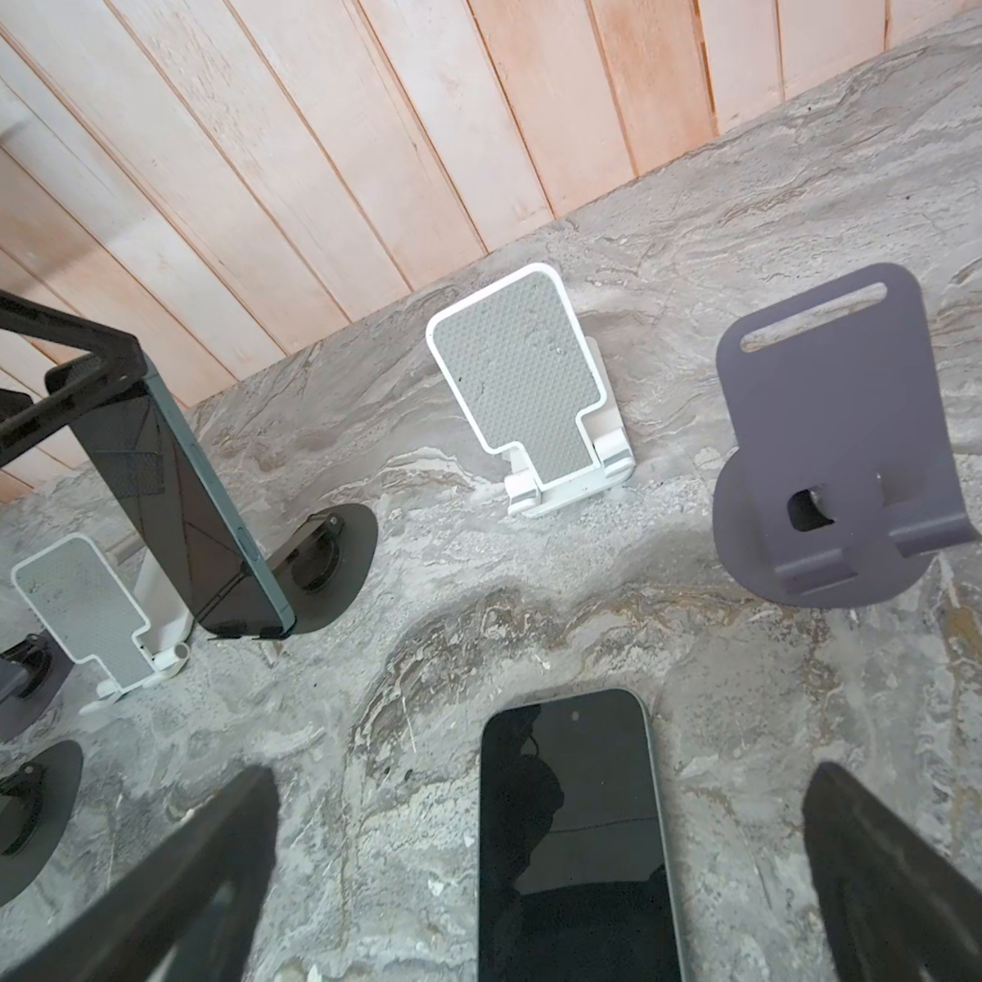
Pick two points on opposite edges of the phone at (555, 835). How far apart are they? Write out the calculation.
Actual span: about 6.9 cm
Edges: (479, 835), (662, 835)
Span in the image = 662 - 479 = 183 px
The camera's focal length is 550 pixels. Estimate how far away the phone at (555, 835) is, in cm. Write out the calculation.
Distance from the camera = focal length * actual span / span in the image = 550 * 6.9 / 183 = 20.7 cm
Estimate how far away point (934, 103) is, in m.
0.33
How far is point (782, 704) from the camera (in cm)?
19.7
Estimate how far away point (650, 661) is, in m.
0.23
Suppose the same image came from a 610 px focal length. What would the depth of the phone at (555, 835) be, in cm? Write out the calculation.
Distance from the camera = focal length * actual span / span in the image = 610 * 6.9 / 183 = 23.0 cm
